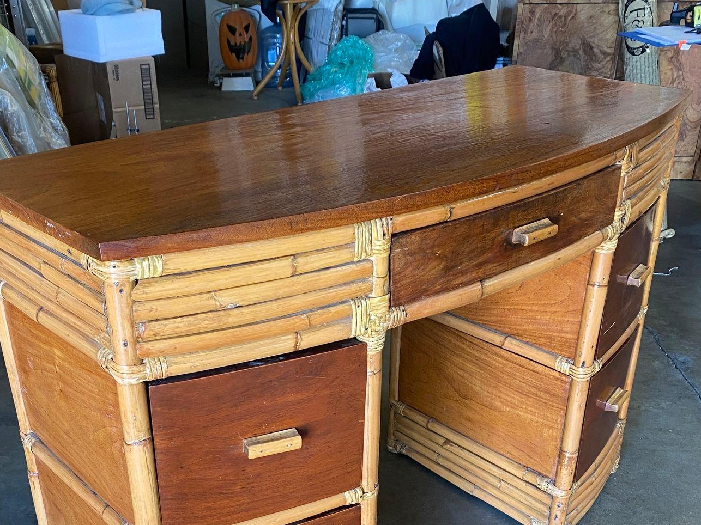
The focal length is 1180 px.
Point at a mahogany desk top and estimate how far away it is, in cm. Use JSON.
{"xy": [318, 159], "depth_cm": 223.2}
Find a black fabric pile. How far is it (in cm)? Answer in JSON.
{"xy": [460, 44], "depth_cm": 488.2}
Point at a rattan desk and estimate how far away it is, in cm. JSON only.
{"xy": [281, 356], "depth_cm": 208.9}
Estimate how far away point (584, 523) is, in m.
2.657
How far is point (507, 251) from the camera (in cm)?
221.3
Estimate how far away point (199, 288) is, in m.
1.998
